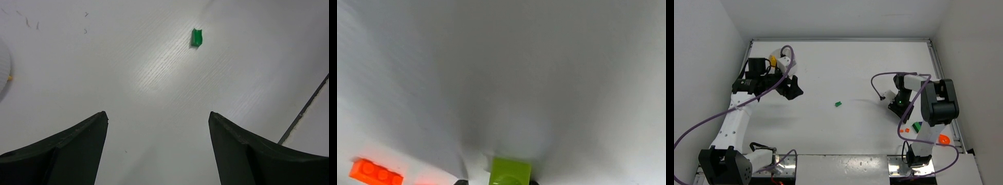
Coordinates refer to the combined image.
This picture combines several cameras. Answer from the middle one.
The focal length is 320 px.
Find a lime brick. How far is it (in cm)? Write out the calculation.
Pixel: (509, 179)
Opposite edges: (490, 177), (528, 184)
Apparent span = √((528 - 490)² + (184 - 177)²) = 39 px
Actual span ≈ 1.6 cm
Distance = focal length · actual span / apparent span = 320 · 1.6 / 39 = 13.1 cm
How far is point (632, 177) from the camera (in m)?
0.126
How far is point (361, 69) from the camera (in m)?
0.091
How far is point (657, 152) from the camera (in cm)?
10.6
